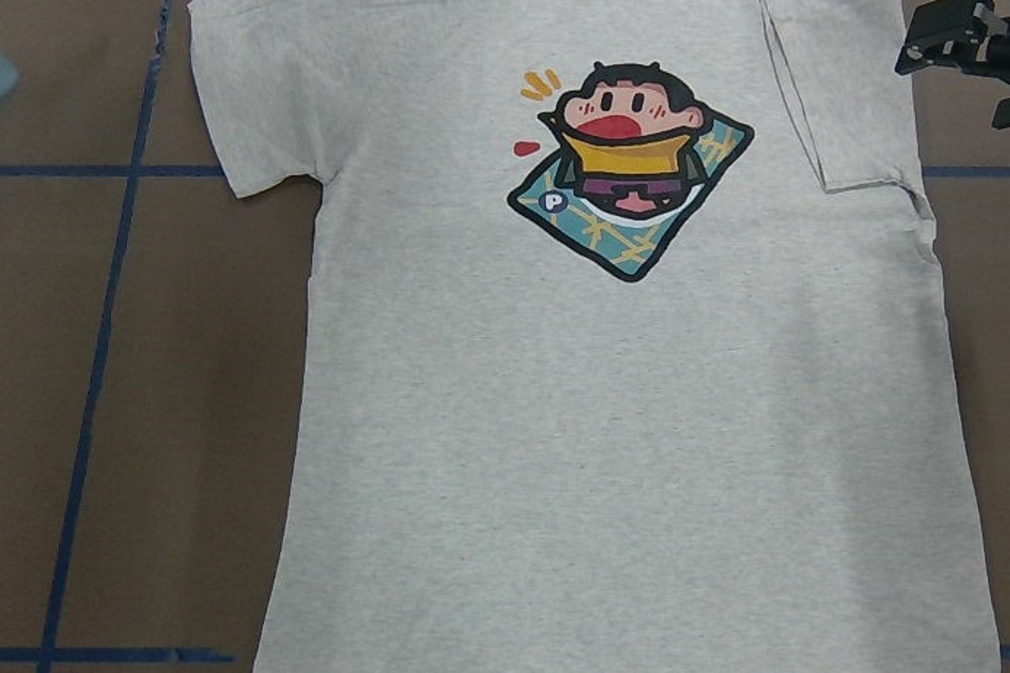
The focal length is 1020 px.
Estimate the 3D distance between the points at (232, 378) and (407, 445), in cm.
15.5
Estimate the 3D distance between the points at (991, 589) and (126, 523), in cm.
66.7
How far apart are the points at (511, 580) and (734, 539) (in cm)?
17.3
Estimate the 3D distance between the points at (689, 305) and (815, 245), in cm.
12.2
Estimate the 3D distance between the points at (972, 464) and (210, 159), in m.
0.693
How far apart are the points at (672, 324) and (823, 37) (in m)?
0.315
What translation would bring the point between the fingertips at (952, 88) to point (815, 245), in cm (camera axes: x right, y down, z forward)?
-7.6, 10.9, 12.7
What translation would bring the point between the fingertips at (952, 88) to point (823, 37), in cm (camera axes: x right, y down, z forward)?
-5.4, -8.7, 19.6
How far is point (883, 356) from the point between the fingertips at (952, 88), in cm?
22.4
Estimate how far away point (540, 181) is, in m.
0.892
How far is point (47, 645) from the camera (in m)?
0.757
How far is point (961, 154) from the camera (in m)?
0.909
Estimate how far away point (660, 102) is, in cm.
92.1
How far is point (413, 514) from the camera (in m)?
0.790
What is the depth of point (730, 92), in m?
0.928
